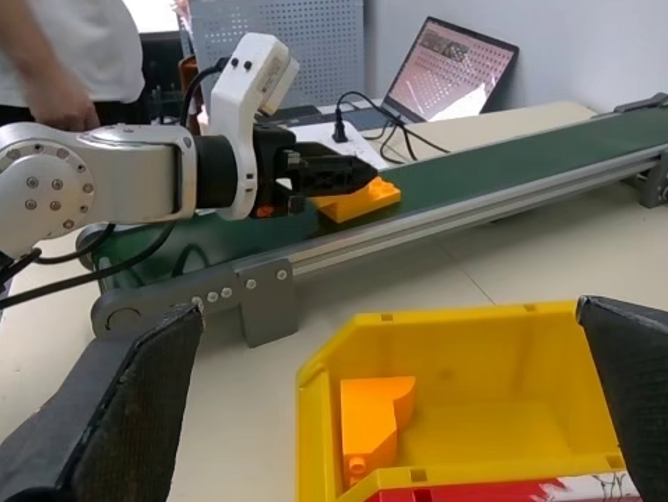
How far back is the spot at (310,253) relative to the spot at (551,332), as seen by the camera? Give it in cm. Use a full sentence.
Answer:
The camera's distance to the spot at (310,253) is greater than its distance to the spot at (551,332) by 7.4cm.
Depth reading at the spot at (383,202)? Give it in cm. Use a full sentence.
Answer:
The spot at (383,202) sits 44.3cm from the camera.
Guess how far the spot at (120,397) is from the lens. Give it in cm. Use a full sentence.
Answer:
The distance from the camera to the spot at (120,397) comes out to 6.7cm.
